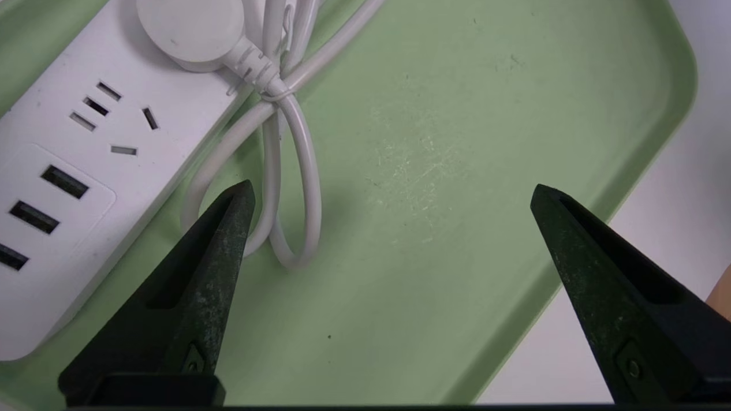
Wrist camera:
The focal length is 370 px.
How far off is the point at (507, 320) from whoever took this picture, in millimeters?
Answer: ~220 millimeters
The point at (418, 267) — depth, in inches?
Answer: ~7.8 inches
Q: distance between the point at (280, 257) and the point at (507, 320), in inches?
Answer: ~5.5 inches
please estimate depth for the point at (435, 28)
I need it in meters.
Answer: ~0.194 meters
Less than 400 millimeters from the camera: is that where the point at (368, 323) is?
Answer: yep
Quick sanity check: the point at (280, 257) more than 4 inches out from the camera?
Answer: yep
